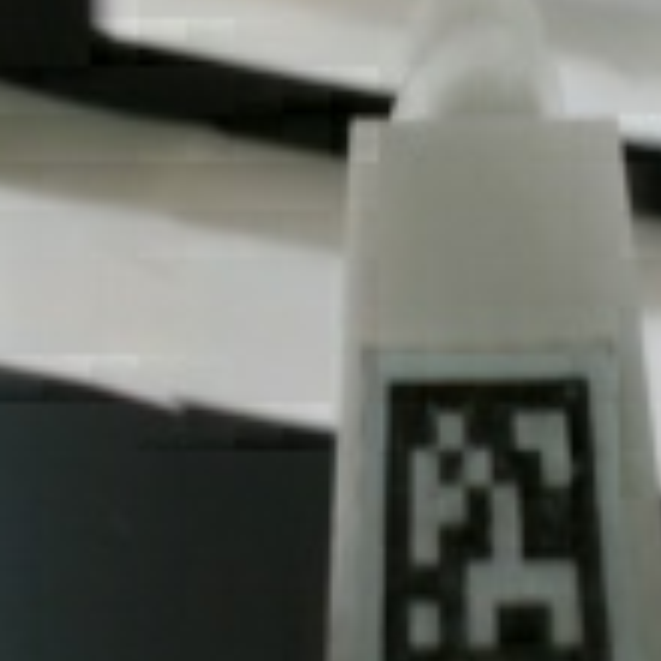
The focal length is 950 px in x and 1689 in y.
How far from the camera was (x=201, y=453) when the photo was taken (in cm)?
21.4

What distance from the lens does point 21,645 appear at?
0.770 ft

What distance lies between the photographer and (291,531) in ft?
0.709

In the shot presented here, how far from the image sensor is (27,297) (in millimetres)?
183

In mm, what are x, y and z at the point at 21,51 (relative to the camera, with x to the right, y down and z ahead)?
(-61, -31, 200)

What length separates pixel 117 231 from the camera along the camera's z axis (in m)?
0.177

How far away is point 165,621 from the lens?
0.227 metres

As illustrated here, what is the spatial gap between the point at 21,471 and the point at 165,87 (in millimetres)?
64

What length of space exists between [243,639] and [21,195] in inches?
3.13

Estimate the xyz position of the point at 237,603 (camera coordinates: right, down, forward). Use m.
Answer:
(-0.022, 0.036, 0.223)

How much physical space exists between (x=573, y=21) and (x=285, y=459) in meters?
0.083

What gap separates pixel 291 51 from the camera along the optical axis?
16.4 cm

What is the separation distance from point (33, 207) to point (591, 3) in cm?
10.5

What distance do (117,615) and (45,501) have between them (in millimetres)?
22

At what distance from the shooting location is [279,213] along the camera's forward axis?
7.02 inches

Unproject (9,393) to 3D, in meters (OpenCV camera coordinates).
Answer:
(-0.070, 0.008, 0.218)

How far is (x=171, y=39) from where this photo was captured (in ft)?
0.545
